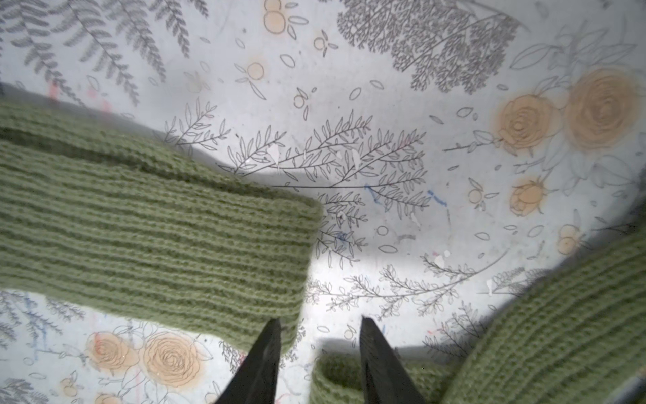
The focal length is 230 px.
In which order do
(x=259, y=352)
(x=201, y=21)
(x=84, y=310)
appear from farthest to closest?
(x=84, y=310) > (x=201, y=21) > (x=259, y=352)

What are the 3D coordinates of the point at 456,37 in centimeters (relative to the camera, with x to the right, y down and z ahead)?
(7.1, -7.9, 11.7)

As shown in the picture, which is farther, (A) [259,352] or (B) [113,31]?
(B) [113,31]

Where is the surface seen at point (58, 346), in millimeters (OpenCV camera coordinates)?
(-172, 89, 149)

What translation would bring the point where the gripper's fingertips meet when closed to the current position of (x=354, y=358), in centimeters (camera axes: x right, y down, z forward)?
(2.2, 4.3, 5.0)

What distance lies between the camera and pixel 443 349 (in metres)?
0.147

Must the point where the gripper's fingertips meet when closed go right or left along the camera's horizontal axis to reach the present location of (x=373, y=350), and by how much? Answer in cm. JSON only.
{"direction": "right", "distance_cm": 1.7}

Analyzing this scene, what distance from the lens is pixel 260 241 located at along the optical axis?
0.131m

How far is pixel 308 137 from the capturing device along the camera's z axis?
0.126 m

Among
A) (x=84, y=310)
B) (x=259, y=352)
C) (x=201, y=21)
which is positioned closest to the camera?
(x=259, y=352)

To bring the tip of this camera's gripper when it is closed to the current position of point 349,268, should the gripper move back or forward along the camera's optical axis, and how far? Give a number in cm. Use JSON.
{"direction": "forward", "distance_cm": 4.3}

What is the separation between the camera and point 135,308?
0.137 meters

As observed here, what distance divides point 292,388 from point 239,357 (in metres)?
0.041

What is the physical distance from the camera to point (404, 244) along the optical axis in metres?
0.135

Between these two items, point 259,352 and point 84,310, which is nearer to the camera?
point 259,352

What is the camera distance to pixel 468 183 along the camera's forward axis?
129 millimetres

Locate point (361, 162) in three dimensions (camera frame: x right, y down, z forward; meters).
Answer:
(0.024, -0.021, 0.127)

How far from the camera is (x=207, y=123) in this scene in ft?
0.408

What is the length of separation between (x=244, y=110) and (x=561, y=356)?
214 mm

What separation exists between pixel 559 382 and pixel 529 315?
3.2 centimetres

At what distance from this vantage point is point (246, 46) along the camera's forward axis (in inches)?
4.65

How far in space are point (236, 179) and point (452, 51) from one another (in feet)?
0.435

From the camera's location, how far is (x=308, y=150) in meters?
0.127

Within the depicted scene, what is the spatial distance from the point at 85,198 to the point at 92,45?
0.076 meters

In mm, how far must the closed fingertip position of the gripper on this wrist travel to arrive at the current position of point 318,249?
47

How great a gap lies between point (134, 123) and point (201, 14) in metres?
0.065
